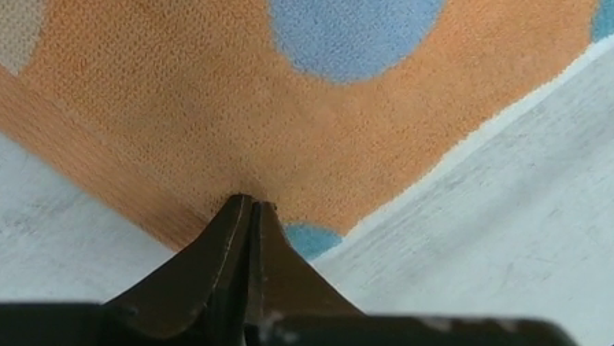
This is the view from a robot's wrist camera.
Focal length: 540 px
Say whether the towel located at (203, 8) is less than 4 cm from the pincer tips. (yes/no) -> No.
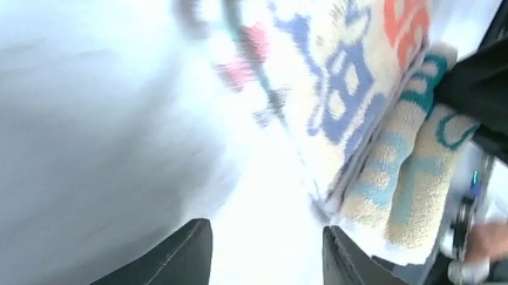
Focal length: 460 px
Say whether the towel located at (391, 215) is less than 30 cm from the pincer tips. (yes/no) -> Yes.
